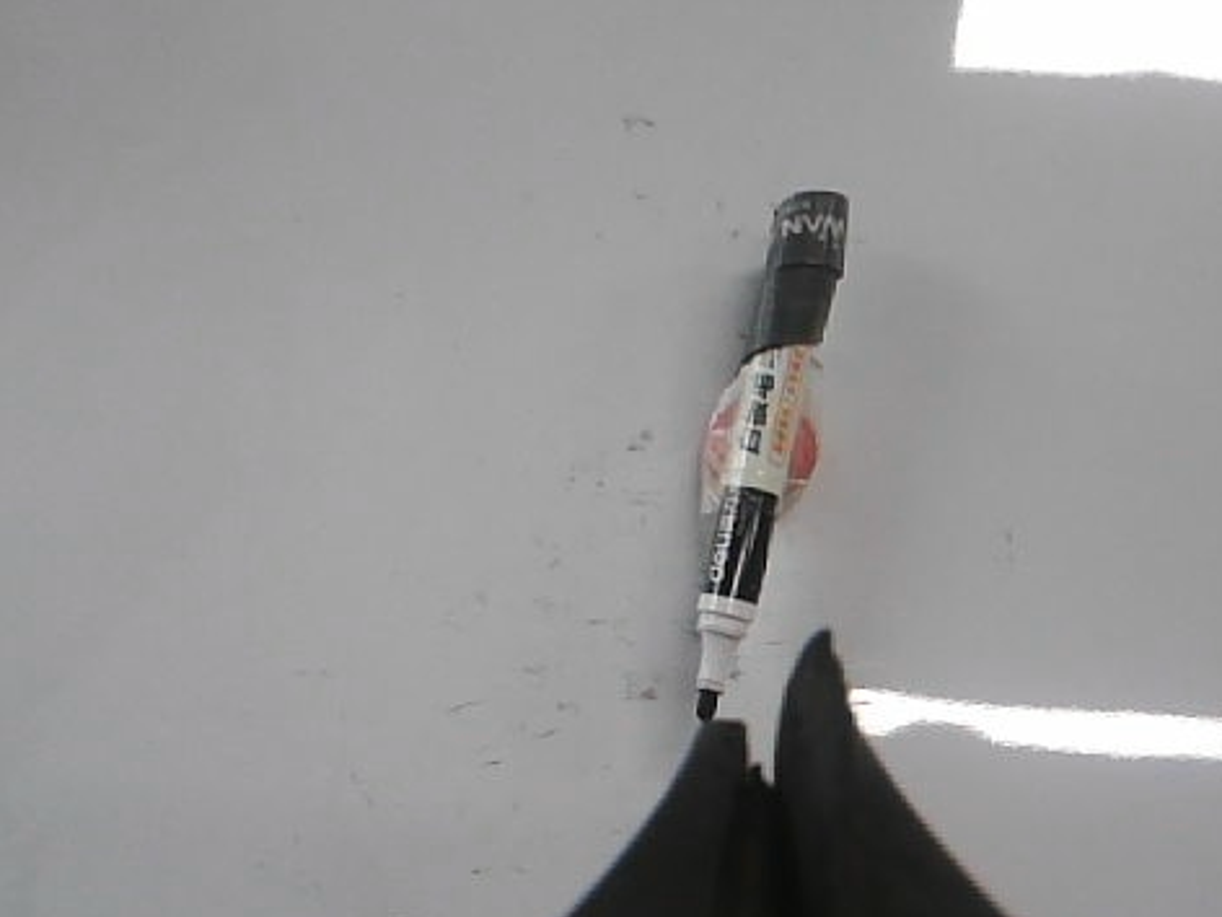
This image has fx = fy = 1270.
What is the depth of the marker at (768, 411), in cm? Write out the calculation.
Physical size: about 13.6 cm
Edge pixels: (698, 715), (820, 193)
Size in the image = sqrt((820 - 698)^2 + (715 - 193)^2) = 536 px
Depth = focal length * physical size / size in the image = 1270 * 13.6 / 536 = 32.2 cm
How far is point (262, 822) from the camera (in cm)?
32.0
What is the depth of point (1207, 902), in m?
0.322
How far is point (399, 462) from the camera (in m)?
0.340
